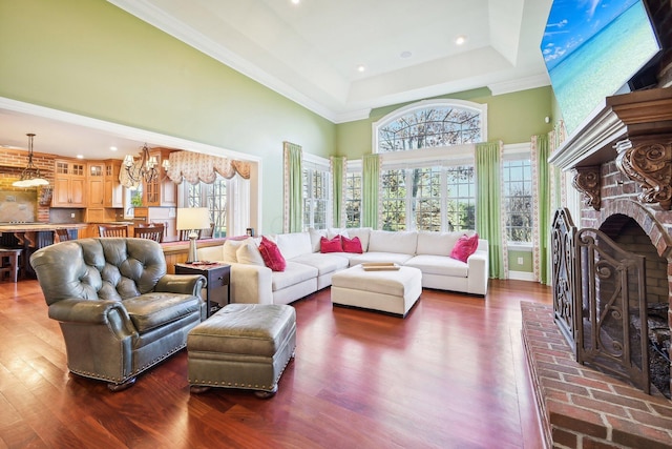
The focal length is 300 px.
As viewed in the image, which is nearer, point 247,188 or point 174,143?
point 174,143

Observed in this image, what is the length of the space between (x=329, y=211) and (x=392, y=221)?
4.62ft

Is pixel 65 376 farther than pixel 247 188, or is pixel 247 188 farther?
pixel 247 188

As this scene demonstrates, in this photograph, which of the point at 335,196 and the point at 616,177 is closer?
the point at 616,177

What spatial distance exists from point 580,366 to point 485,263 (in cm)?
250

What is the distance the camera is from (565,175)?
14.4 feet

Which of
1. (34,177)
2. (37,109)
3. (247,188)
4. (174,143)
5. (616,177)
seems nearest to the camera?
(616,177)

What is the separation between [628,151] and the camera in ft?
4.46

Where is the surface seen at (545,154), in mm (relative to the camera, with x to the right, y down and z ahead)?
(3356, -1127, 4859)

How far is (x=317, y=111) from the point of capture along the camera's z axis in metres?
6.20

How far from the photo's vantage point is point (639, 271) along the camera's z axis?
1.49 m

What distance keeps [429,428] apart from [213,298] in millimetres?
2844

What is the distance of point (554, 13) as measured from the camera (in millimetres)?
2027

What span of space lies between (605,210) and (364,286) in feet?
7.37

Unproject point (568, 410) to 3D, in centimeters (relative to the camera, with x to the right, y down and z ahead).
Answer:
(105, 84, 136)

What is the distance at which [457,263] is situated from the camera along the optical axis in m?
4.44

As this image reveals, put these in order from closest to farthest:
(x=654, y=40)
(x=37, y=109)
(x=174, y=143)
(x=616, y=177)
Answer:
1. (x=654, y=40)
2. (x=616, y=177)
3. (x=37, y=109)
4. (x=174, y=143)

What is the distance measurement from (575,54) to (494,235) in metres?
3.73

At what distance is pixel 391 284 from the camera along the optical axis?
336cm

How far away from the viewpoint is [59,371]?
2225 millimetres

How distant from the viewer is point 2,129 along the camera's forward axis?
4961mm

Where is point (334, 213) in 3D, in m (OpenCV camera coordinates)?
(-0.04, -0.24, 6.80)

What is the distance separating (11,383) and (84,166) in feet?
24.6
